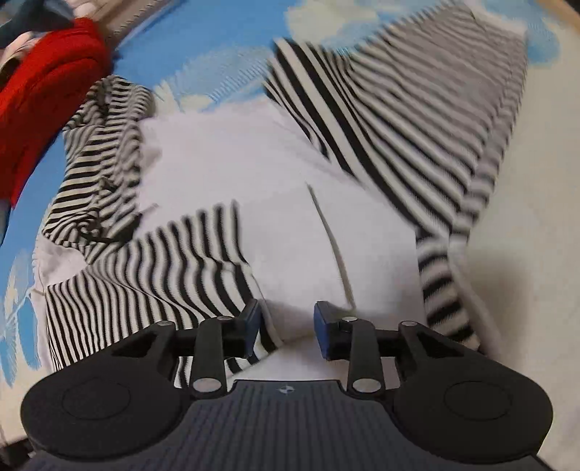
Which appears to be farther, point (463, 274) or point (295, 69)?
point (295, 69)

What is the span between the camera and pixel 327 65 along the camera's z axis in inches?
7.32

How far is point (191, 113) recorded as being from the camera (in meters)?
0.280

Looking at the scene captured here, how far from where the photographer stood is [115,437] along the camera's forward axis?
0.113 ft

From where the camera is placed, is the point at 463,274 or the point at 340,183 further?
the point at 340,183

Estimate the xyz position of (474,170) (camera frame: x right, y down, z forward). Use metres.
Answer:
(0.137, -0.053, 0.159)

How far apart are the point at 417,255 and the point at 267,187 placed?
125 mm

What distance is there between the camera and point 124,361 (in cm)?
5.9

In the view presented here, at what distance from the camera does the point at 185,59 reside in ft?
1.118

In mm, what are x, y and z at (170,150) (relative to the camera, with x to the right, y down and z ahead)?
(-129, -102, 268)

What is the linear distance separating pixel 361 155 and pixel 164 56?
1.477 ft

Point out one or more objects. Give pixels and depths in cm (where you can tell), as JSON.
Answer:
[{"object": "folded red blanket", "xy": [43, 91]}, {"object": "striped hood", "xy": [101, 145], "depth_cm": 30.9}]

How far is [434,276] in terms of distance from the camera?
14.3cm

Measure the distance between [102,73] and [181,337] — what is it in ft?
2.426

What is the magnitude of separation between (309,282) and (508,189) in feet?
0.541

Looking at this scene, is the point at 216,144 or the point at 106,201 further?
the point at 106,201

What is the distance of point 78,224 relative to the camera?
0.834ft

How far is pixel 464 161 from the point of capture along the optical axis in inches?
6.42
